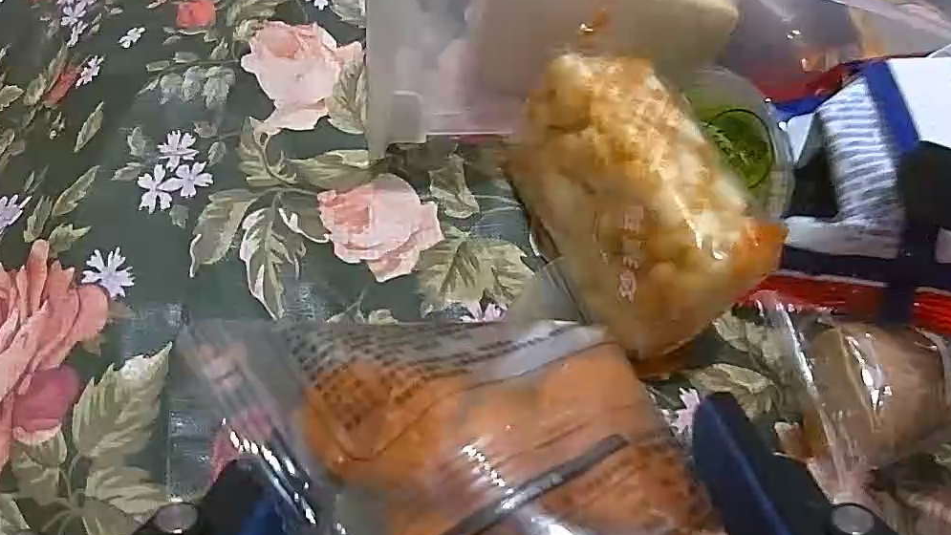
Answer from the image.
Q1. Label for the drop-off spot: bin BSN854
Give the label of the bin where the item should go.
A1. Bin BSN854

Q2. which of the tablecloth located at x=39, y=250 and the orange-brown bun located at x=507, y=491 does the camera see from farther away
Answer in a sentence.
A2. The tablecloth is the more distant one.

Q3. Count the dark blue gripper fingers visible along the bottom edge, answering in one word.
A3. Two

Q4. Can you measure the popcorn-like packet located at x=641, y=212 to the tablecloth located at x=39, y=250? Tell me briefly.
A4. Estimated: 6.1 inches.

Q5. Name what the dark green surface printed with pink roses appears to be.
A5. A floral tablecloth

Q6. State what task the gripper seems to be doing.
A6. Picking up a packaged food item

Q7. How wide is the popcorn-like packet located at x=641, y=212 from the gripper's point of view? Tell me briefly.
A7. About 1.9 inches.

